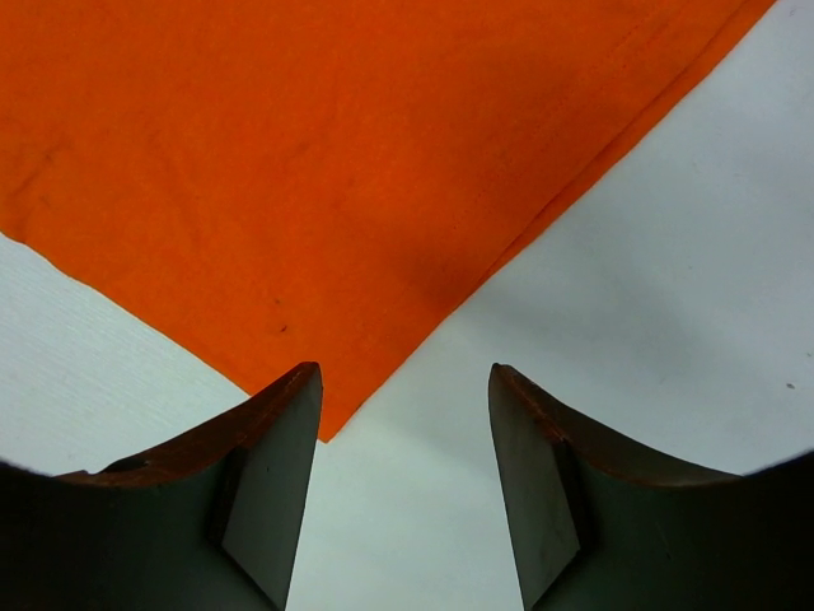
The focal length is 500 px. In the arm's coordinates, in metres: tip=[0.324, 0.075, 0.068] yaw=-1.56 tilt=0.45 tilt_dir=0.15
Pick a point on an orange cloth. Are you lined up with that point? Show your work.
Orange cloth: pixel (289, 181)
Going straight down, the gripper lands at: (415, 294)
Offset right in the picture ≈ -0.048 m
Offset up in the picture ≈ 0.046 m
Picture right, in the arm's axes = (cos(yaw), sin(yaw)) = (cos(-1.56), sin(-1.56)) = (0.011, -1.000)
Picture up, in the arm's axes = (-sin(yaw), cos(yaw)) = (1.000, 0.011)
Move = offset right × picture right + offset up × picture up = -0.048 × (0.011, -1.000) + 0.046 × (1.000, 0.011) = (0.045, 0.049) m
New position = tip + move = (0.324, 0.075) + (0.045, 0.049) = (0.369, 0.124) m
Distance to move = √(0.045² + 0.049²) = 0.067 m
Lined up (within 0.02 m)? 0.067 ≥ 0.02, so no
